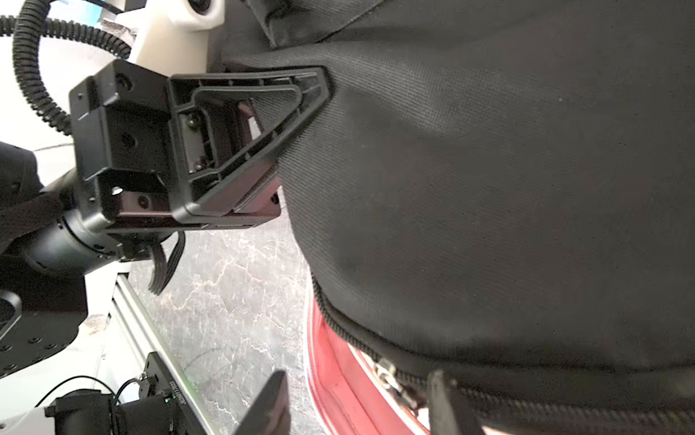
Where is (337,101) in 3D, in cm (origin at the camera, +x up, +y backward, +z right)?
(4.7, -15.8, -0.4)

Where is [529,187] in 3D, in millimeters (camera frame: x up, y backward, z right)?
(9, -120, 58)

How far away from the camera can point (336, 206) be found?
15.0 cm

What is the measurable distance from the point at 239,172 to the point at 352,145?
0.054m

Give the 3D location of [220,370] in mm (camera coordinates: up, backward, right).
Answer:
(-172, -484, -155)

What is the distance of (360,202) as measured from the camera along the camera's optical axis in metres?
0.146

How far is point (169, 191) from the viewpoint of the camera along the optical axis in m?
0.176

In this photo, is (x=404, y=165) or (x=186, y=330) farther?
(x=186, y=330)

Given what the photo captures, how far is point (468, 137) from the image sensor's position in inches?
5.26

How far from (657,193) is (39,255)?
10.67 inches

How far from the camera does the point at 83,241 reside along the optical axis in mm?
197

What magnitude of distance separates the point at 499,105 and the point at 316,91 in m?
0.076

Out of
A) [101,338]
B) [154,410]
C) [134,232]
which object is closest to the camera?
[134,232]

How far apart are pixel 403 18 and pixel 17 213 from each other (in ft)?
0.634

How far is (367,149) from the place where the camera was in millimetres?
148

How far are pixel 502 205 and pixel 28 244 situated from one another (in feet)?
0.759

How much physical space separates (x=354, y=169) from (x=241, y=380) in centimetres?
37.9

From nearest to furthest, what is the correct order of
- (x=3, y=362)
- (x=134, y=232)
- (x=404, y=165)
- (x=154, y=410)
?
(x=404, y=165) → (x=134, y=232) → (x=3, y=362) → (x=154, y=410)

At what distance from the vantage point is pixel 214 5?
20.3cm

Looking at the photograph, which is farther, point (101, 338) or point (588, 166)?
point (101, 338)

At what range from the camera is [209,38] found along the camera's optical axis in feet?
0.686

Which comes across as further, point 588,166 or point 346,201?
point 346,201

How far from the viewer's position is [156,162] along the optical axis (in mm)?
172
